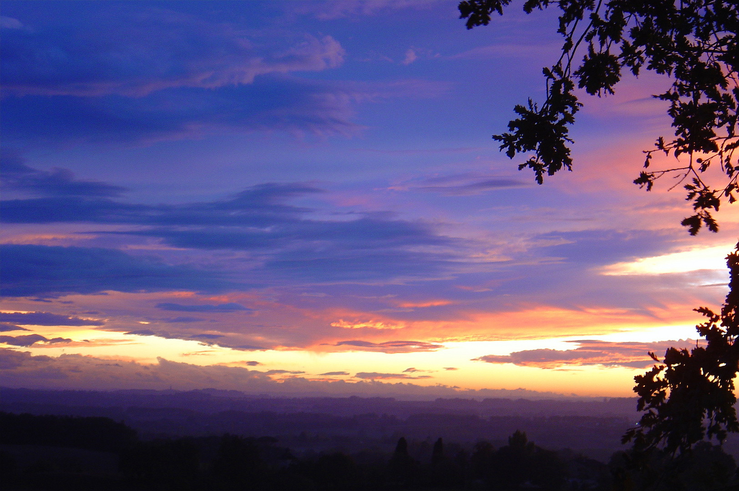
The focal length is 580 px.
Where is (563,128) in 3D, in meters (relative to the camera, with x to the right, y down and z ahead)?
(3.74, -2.25, 11.12)

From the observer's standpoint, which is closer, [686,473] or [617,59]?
[686,473]

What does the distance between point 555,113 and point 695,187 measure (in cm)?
347

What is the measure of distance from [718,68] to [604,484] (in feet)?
266

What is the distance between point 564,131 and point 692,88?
3.23m

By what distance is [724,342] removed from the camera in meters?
9.51

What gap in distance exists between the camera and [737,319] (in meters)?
9.45

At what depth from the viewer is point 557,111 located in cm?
1122

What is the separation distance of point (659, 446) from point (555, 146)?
5625 millimetres

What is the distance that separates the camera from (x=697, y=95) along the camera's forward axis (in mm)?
11844

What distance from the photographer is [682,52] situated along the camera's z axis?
39.3 ft

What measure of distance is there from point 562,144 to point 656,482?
6.12 metres

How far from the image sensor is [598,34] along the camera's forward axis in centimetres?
1186

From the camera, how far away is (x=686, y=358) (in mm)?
9727

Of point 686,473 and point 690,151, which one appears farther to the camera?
point 690,151

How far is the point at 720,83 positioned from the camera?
1153 cm

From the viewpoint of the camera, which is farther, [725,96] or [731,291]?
[725,96]

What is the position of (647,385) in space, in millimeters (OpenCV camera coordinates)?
(4791, 2409, 9945)

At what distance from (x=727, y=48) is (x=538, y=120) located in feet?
12.8

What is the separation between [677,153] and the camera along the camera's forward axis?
40.4ft

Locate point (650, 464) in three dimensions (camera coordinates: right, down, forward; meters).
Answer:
(4.68, 3.65, 9.62)
